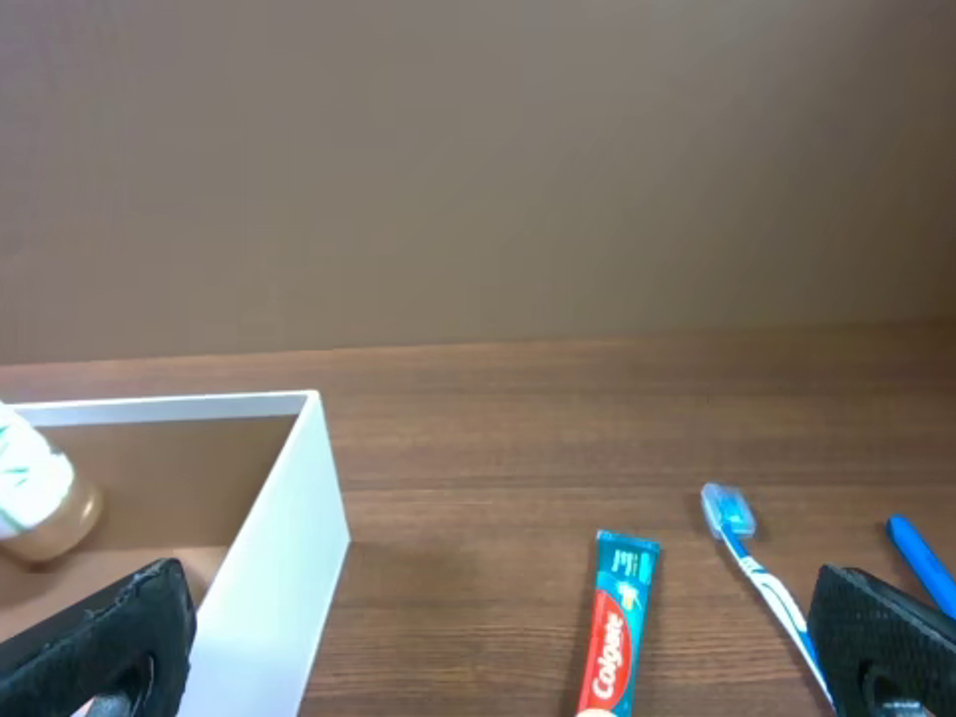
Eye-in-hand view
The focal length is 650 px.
### Assuming x increases rightward, does the toothpaste tube have a larger x-coordinate than the image's centre pixel?
A. yes
B. no
A

### To approach the toothpaste tube from its side facing away from the gripper, should you come in from the left or right, in the camera's view?
A. left
B. right
B

